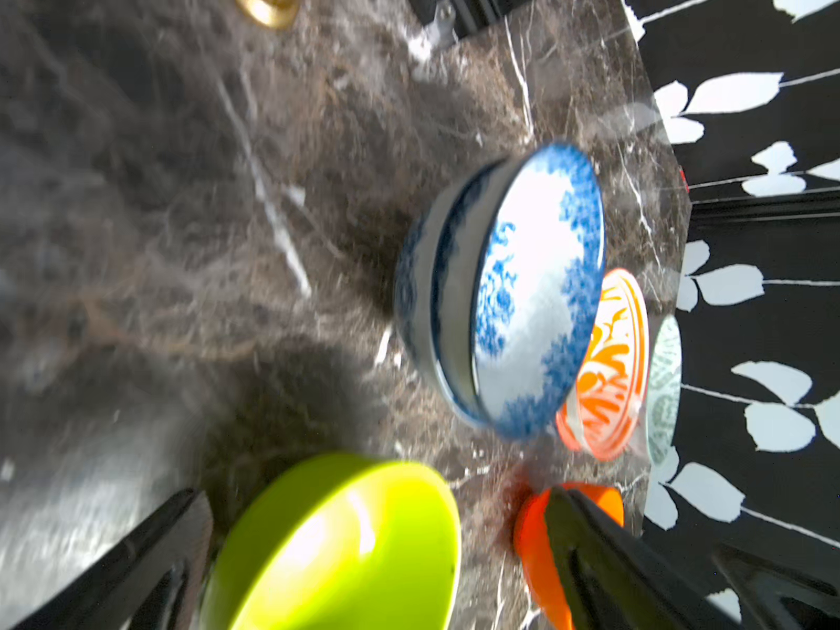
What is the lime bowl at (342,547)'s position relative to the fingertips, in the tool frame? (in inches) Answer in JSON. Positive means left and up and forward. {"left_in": 0.7, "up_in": -3.5, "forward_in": 1.6}
